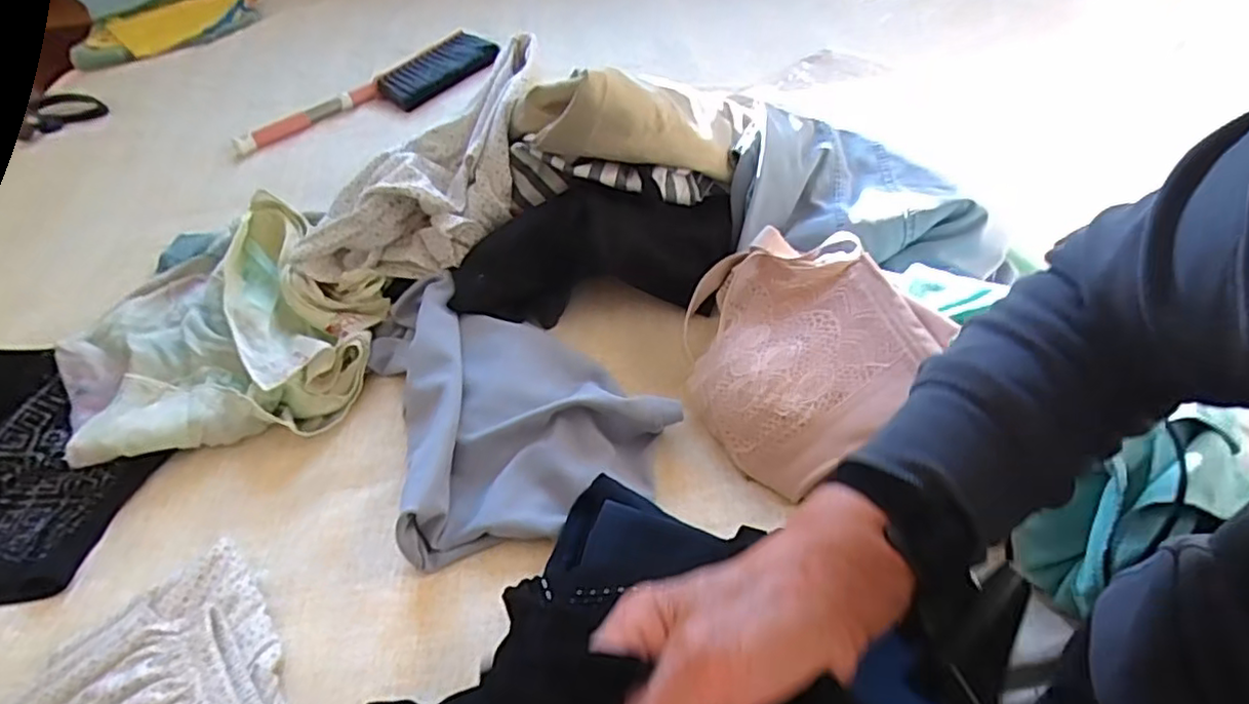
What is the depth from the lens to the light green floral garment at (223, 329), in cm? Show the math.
Edge pixels: (70, 467), (311, 280)
Physical size across the view: about 30.6 cm
Size in pixels = sqrt((311 - 70)^2 + (467 - 280)^2) = 305 px
Focal length: about 670 px
Depth = focal length * physical size / size in pixels = 670 * 30.6 / 305 = 67.2 cm
